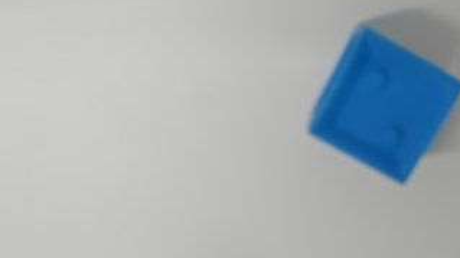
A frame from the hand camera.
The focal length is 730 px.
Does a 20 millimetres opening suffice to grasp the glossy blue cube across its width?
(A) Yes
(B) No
B

